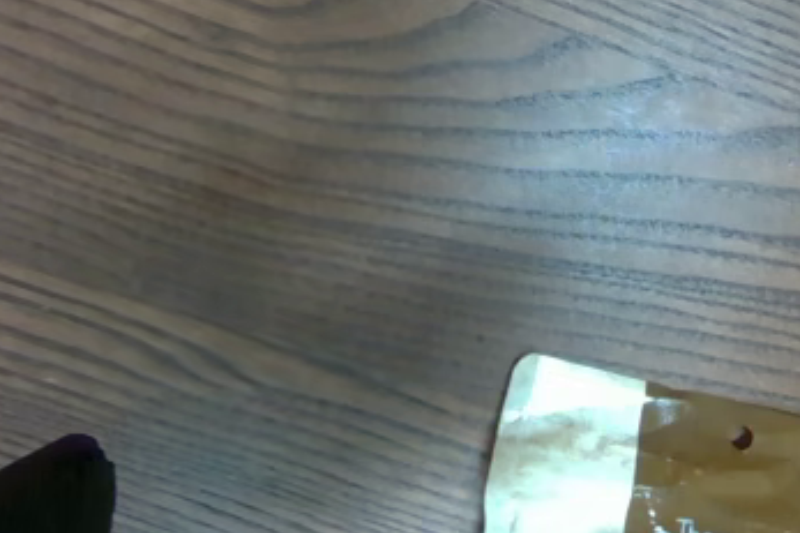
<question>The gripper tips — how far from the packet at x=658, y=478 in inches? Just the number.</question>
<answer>6.6</answer>
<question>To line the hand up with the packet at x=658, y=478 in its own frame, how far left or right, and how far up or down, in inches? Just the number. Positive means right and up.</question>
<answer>2.1, -4.5</answer>
